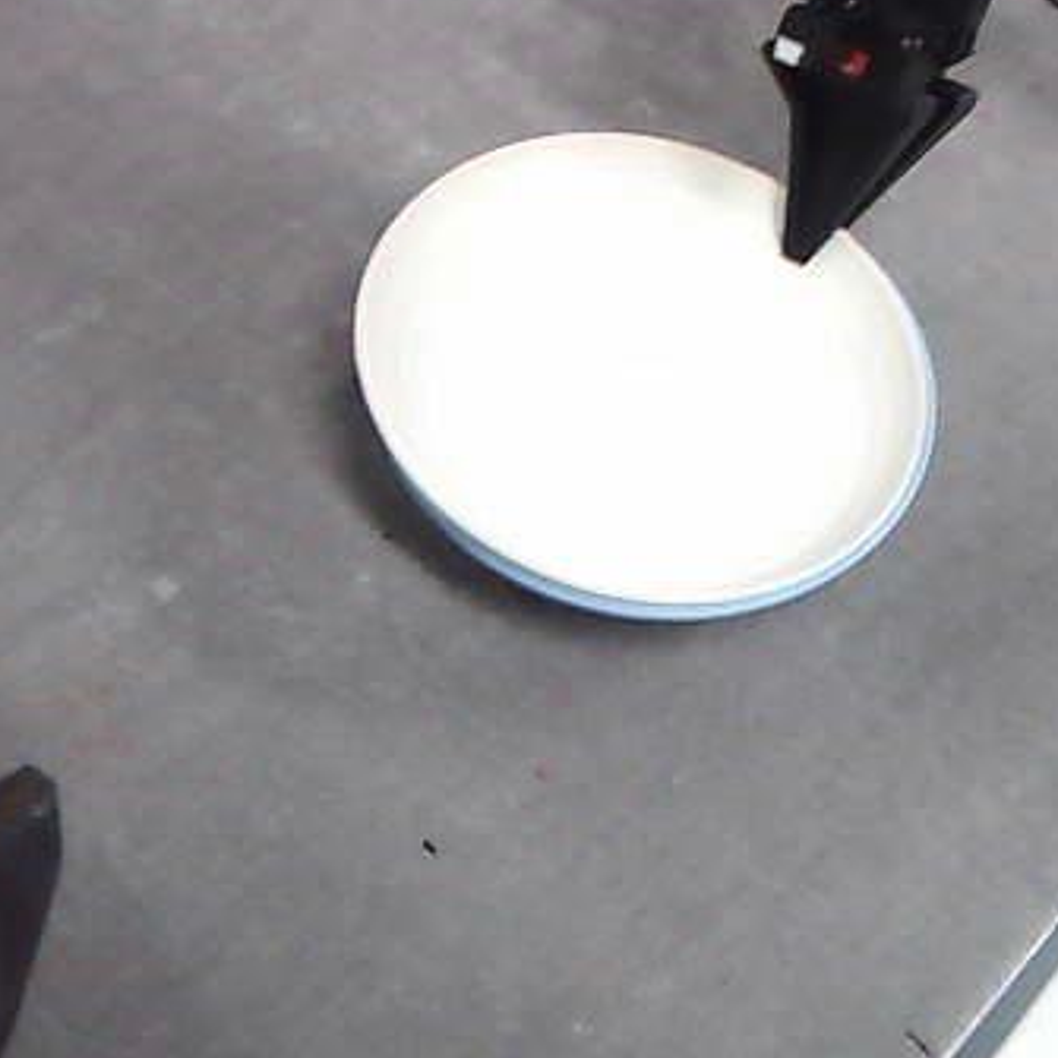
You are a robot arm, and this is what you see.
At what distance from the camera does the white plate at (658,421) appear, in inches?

21.1

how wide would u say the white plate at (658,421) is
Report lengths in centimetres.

21.1

